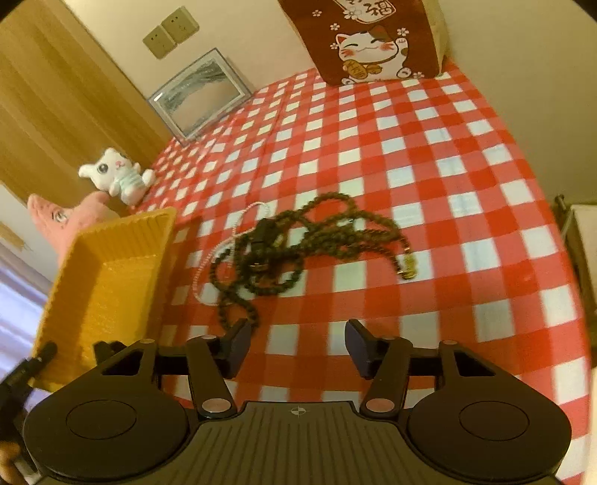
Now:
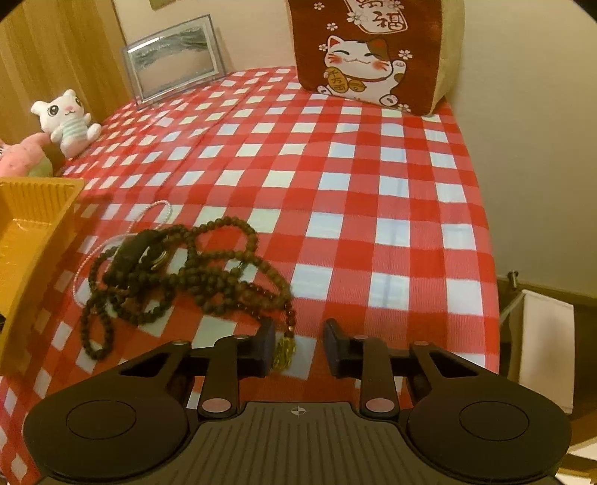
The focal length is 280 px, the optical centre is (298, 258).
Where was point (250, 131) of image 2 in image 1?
[304, 130]
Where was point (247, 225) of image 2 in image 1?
[342, 194]
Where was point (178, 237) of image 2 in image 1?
[288, 220]
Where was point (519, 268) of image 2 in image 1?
[563, 188]
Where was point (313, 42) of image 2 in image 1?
[324, 44]
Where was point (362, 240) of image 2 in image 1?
[431, 177]
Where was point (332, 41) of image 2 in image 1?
[340, 39]
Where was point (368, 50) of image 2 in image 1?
[372, 38]
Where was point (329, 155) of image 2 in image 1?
[379, 128]
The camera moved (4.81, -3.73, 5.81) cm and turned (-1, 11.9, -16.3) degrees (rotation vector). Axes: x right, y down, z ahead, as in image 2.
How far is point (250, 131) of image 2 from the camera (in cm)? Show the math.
Match in image 1: (304, 130)
Lens distortion: too large to triangulate
Estimated depth ≈ 34.7 cm
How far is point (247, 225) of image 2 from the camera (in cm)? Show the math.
Match in image 1: (342, 194)
Lens distortion: small
With the camera's turn undone = (342, 194) rotated by (1, -11.9, 16.3) degrees = (301, 197)
Parallax in x = 301 − 247 = 54 px
Pixels from centre = 301 − 298 = 3 px
Depth = (focal length × move right − pixels from centre × move ahead) / parallax = (280 × 4.81 − 3 × 5.81) / 54 = (1346.8 − 17.43) / 54 = 1329.37 / 54 = 24.6 cm
